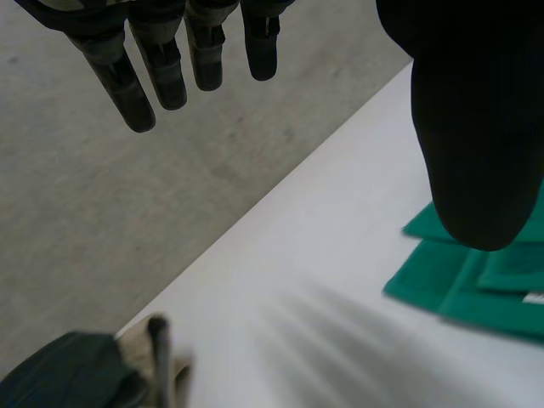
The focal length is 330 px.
What distance separates the towel near x=463, y=284 from the camera?
Answer: Depth: 0.249 m.
Can you tell how far pixel x=404, y=375 is from the camera?
Answer: It's 0.224 m away.
Which one is more distant from the lens: pixel x=503, y=386 or pixel x=344, y=133?
Answer: Pixel x=344, y=133 is further.
Guess how far pixel x=369, y=60 is from the lens.
Answer: Pixel x=369, y=60 sits about 0.866 m away.
Determine whether pixel x=123, y=207 is positioned at a distance of less than 1 m from the camera. (yes/no)
Answer: yes
what is distance of pixel x=1, y=256 to the camera
Answer: Roughly 0.586 m.
What's the camera's distance to pixel x=18, y=243?
Answer: 0.595 m.
